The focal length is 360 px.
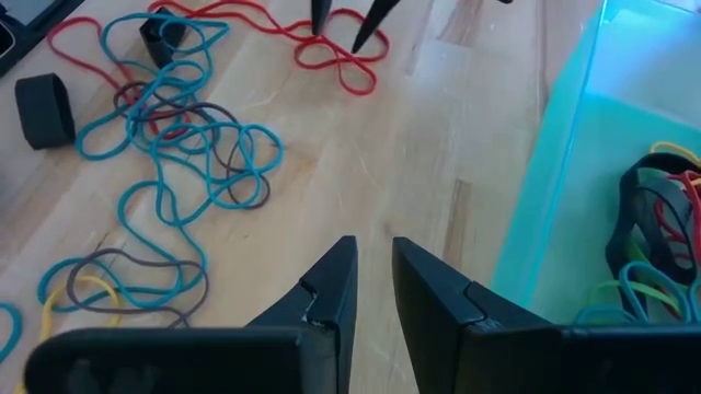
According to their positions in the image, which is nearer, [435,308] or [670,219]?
[435,308]

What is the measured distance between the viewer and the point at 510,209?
0.22 m

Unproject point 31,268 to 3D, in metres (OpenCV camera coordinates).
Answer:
(-0.166, 0.039, 0.185)

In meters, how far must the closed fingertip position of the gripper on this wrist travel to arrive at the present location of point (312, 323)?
0.05

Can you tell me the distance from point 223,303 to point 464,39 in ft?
0.88

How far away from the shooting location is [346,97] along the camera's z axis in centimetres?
25.5

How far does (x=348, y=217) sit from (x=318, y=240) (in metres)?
0.02

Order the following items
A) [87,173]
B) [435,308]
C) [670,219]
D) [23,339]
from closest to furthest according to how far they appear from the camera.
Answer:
[435,308] → [23,339] → [670,219] → [87,173]

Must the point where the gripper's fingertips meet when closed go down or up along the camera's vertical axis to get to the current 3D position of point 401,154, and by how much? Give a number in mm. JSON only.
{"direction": "up", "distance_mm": 45}

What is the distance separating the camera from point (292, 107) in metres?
0.25

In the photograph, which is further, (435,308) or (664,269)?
(664,269)

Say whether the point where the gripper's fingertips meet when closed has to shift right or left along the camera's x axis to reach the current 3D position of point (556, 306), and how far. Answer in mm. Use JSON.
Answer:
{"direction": "right", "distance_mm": 103}

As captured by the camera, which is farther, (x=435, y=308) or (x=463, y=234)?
(x=463, y=234)

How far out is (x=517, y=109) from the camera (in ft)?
0.85

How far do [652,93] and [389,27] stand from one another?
20.4cm

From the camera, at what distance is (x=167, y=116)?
9.14 inches

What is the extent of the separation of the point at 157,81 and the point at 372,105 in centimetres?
14.7

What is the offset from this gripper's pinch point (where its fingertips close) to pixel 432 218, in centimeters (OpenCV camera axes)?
(3.9, -0.4, 10.4)

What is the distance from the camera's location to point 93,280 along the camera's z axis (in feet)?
0.60

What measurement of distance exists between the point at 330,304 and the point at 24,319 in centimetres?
19.3

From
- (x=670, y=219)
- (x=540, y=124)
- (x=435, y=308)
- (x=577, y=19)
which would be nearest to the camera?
(x=435, y=308)

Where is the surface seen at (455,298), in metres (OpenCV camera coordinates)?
(0.021, 0.020, 0.069)

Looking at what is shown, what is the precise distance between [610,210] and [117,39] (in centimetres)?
36.7

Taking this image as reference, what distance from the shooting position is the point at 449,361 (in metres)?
0.07

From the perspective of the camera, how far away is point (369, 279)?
193 millimetres

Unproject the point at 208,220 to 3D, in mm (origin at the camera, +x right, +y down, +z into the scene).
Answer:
(-80, 15, 203)

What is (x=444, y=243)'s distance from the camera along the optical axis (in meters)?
0.21
